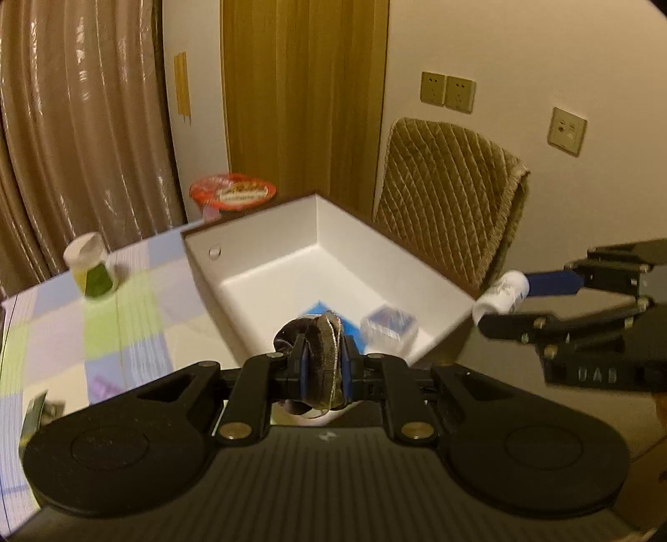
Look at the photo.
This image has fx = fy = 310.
The point at (296, 104) is it farther from camera than the point at (395, 258)? (yes/no) Yes.
Note to self: check how much farther the point at (424, 67) is from the camera than the point at (229, 351). Don't use digits. Thirty centimetres.
6.6 centimetres: is the point at (548, 329) farther than that from the camera? (yes/no) Yes.
Find the real distance, not the image one, between the point at (359, 177) and the point at (322, 347). Don't use digits. Ninety-one centimetres.
How much depth separates the point at (322, 347) from the point at (359, 177)? Don't use digits. Eighty-five centimetres.
Distance from the point at (296, 104) to the point at (424, 67)? Don't use digits. Thirty-seven centimetres.
